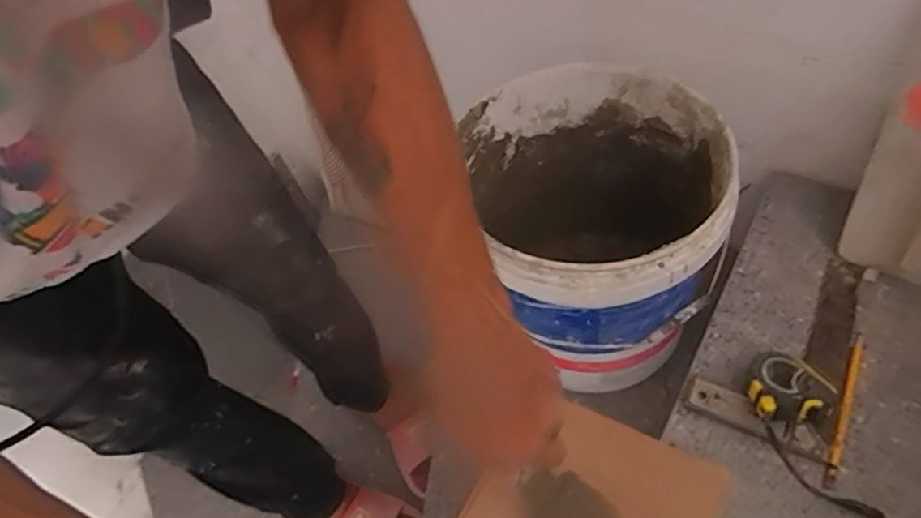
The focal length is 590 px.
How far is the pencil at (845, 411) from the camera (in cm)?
54.0
